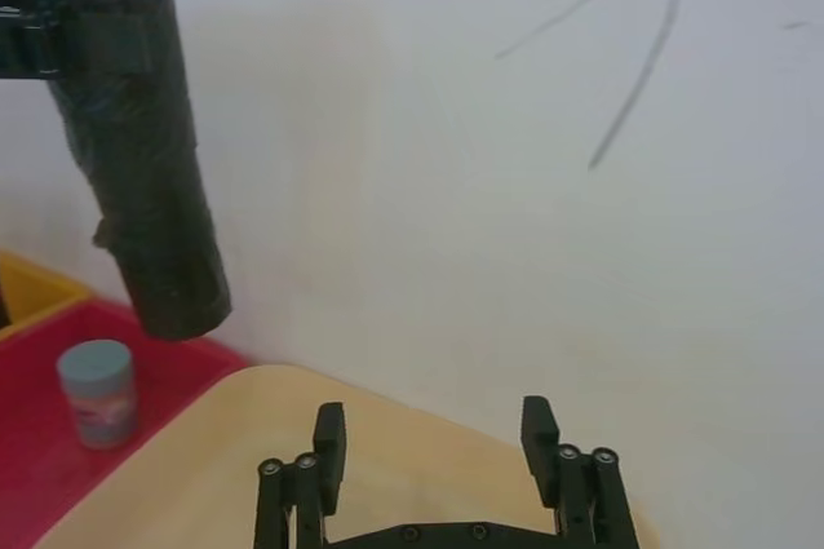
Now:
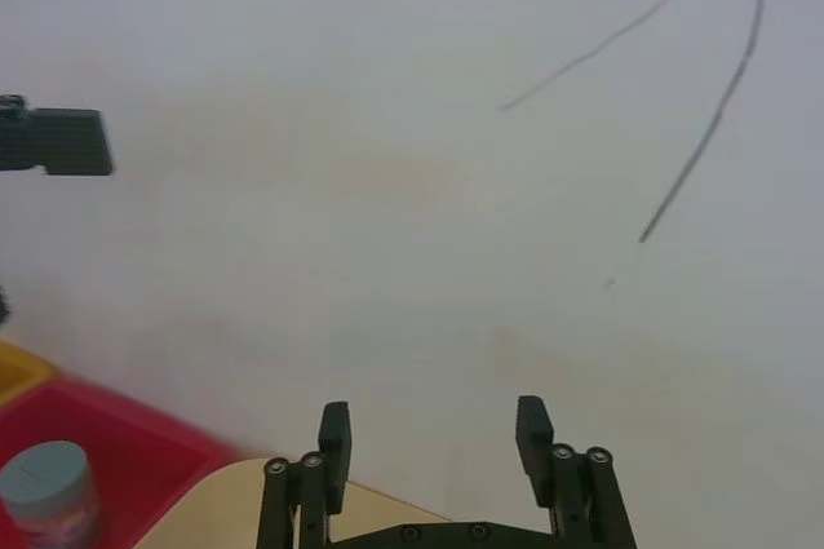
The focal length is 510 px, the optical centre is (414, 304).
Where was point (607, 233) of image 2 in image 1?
[567, 159]
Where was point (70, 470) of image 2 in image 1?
[117, 362]
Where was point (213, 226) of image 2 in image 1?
[250, 157]
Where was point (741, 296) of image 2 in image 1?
[665, 209]
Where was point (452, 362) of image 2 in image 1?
[444, 272]
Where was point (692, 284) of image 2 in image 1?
[630, 200]
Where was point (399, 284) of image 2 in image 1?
[404, 205]
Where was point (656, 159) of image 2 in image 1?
[604, 101]
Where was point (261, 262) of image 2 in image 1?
[289, 188]
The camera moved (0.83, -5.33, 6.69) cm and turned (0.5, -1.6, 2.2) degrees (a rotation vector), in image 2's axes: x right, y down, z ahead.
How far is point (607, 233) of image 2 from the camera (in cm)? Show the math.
Match in image 1: (567, 159)
Lens distortion: small
Corrected for the turn = (567, 159) rotated by (-0.5, 1.6, -2.2) degrees = (577, 156)
Parallax in y = 156 - 233 = -77 px
Pixels from centre = 156 - 304 = -148 px
Depth = (focal length × move down - pixels from centre × move ahead) / parallax = (510 × (-5.33) - (-148) × 6.69) / (-77) = (-2718.3 - (-990.12)) / (-77) = -1728.18 / (-77) = 22.4 cm
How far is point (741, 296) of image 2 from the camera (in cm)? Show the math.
Match in image 1: (665, 209)
Lens distortion: small
Corrected for the turn = (665, 209) rotated by (-0.5, 1.6, -2.2) degrees = (679, 202)
Parallax in y = 202 - 296 = -94 px
Pixels from centre = 202 - 304 = -102 px
Depth = (focal length × move down - pixels from centre × move ahead) / parallax = (510 × (-5.33) - (-102) × 6.69) / (-94) = (-2718.3 - (-682.38)) / (-94) = -2035.92 / (-94) = 21.7 cm
